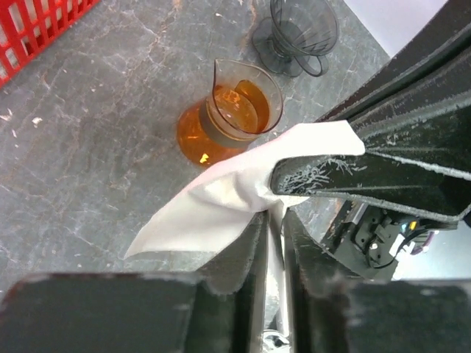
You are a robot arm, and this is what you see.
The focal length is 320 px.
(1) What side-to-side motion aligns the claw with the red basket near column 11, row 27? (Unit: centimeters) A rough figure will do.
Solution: Approximately 21 cm to the left.
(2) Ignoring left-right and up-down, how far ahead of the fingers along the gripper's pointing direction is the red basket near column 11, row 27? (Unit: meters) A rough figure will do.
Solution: That'd be 0.18 m.
